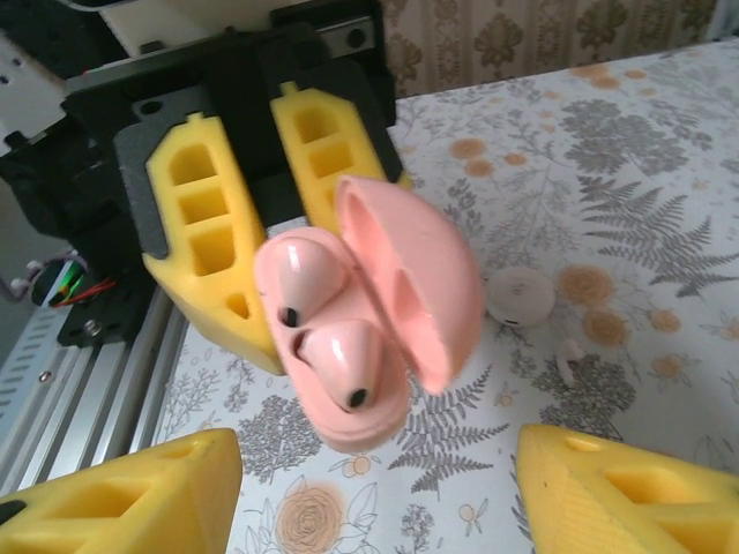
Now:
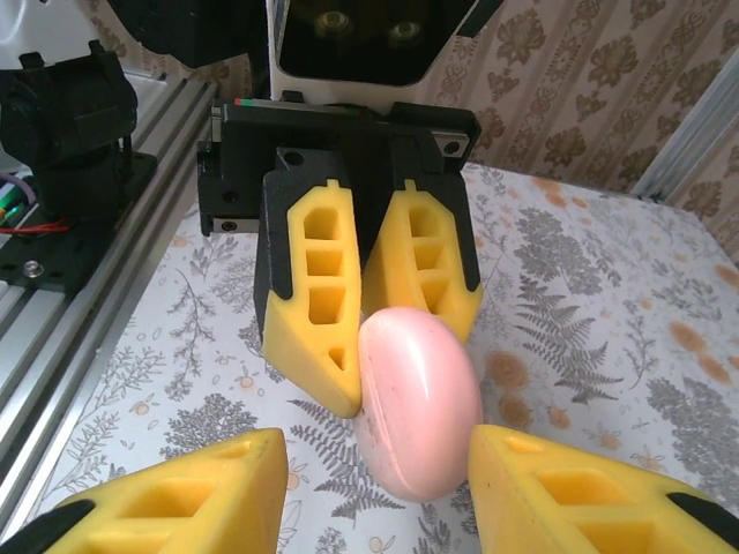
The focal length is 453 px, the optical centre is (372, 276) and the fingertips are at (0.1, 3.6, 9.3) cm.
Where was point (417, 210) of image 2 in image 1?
[305, 112]
